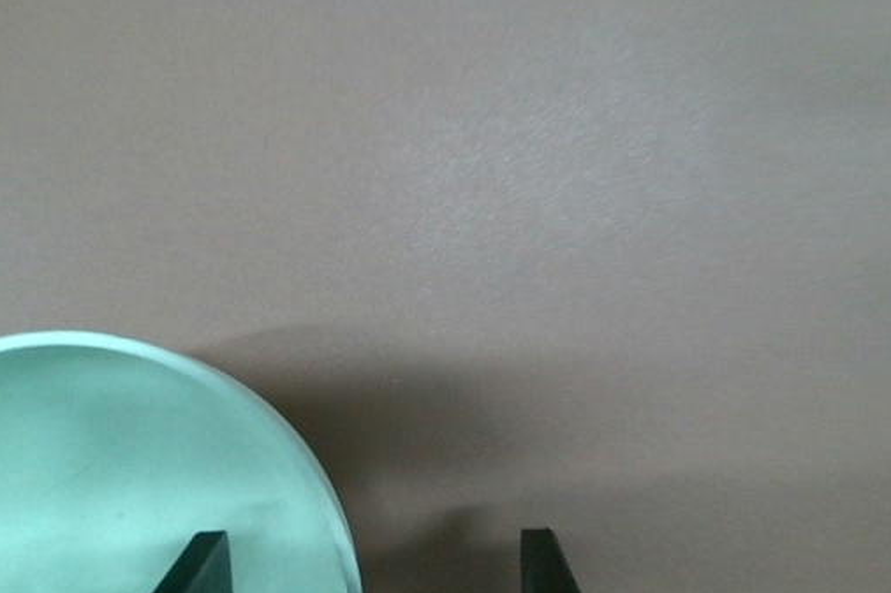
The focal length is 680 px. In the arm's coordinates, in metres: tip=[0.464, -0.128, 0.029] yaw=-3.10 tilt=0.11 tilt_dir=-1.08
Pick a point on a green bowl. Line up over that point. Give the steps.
Green bowl: at (39, 472)
Spot straight below the gripper: (389, 507)
Gap right in the picture: about -0.103 m
Gap up in the picture: about 0.012 m
Picture right, in the arm's axes = (cos(yaw), sin(yaw)) = (cos(-3.10), sin(-3.10)) = (-0.999, -0.042)
Picture up, in the arm's axes = (-sin(yaw), cos(yaw)) = (0.042, -0.999)
Move = gap right * picture right + gap up * picture up = -0.103 * (-0.999, -0.042) + 0.012 * (0.042, -0.999) = (0.103, -0.008) m
New position = tip + move = (0.464, -0.128) + (0.103, -0.008) = (0.567, -0.136) m
Distance to move = sqrt(0.103^2 + (-0.008)^2) = 0.103 m
Already lined up (within 0.02 m)? 0.103 >= 0.02, so no
